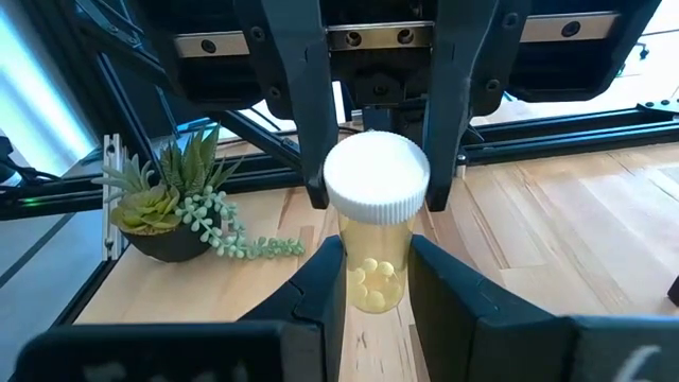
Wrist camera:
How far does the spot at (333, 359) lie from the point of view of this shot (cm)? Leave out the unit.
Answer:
7.7
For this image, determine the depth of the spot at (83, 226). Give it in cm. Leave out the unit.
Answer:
190.6
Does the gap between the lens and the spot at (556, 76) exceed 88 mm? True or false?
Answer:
True.
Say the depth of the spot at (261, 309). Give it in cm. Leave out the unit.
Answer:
6.3
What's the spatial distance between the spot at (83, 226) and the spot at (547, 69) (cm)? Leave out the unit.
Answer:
236.5
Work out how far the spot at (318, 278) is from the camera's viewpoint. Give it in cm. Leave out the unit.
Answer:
7.6
